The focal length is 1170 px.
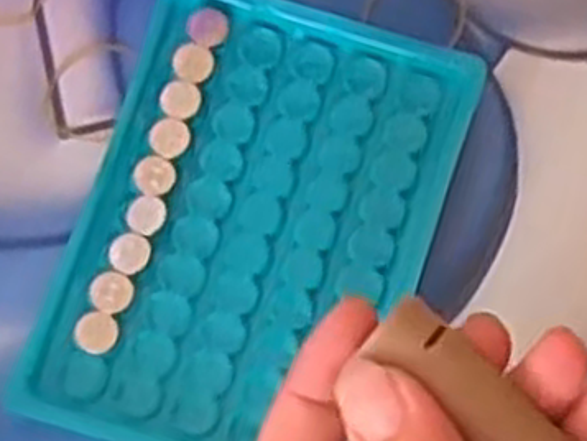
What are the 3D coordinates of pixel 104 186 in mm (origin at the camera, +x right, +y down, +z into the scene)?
(-53, -9, 326)

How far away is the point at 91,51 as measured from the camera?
339 millimetres

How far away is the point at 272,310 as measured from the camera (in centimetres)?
31.2

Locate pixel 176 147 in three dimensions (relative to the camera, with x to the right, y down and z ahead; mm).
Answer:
(-32, -20, 322)

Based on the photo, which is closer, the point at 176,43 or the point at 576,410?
the point at 576,410

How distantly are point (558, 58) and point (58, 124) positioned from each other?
0.478 feet

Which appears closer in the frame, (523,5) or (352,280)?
(352,280)

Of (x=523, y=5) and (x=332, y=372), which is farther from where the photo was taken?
(x=523, y=5)

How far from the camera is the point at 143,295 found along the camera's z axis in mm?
311

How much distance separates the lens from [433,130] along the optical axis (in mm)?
325

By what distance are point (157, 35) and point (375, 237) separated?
0.284 ft

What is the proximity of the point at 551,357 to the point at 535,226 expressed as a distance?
0.09m

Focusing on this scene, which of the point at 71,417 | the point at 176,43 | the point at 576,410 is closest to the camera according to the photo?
the point at 576,410

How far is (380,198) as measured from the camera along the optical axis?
1.050 ft

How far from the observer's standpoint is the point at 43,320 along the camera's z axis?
31.0 centimetres

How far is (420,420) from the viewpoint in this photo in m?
0.23

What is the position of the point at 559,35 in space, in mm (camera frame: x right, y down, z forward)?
(78, -54, 344)

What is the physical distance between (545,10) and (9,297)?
0.575 ft

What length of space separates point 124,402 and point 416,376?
9.9cm

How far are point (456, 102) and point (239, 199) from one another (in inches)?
2.63

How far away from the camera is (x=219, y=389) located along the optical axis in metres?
0.30

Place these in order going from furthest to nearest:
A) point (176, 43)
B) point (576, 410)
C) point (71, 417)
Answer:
point (176, 43) → point (71, 417) → point (576, 410)

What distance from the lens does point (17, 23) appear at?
343 millimetres
